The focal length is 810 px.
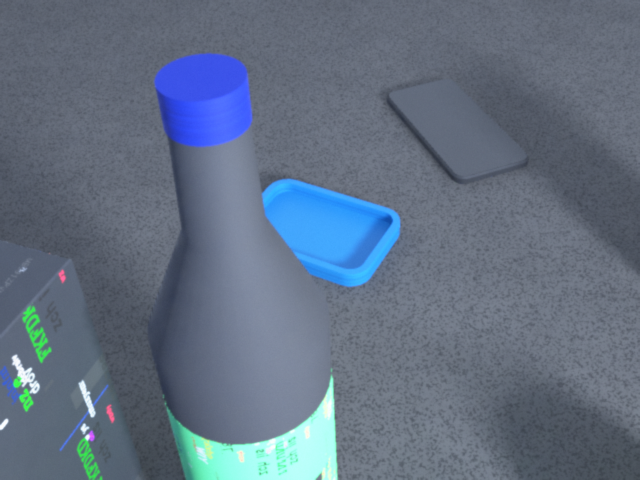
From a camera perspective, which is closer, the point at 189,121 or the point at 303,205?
the point at 189,121

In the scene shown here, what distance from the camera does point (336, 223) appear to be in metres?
0.664

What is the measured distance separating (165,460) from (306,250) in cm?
20.5

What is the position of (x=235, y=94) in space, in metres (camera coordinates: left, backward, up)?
(0.027, -0.257, 0.046)

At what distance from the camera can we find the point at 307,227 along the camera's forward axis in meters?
0.661

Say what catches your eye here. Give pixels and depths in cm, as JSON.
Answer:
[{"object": "phone", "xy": [457, 131], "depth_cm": 74.5}, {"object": "bottle", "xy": [235, 299], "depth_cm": 30.0}]

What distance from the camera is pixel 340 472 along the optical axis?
495 mm

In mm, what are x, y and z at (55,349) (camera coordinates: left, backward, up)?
(118, -364, -49)

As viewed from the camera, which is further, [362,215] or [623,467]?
[362,215]

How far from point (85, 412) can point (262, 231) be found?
6.38 inches

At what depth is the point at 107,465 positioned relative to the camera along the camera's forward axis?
43.2cm

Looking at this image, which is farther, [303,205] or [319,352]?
[303,205]

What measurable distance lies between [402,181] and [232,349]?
16.69 inches

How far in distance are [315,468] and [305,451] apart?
0.065 ft

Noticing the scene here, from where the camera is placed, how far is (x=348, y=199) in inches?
26.42

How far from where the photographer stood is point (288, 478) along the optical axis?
1.181 feet

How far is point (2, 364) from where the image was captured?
1.086 ft

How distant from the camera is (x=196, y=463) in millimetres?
359
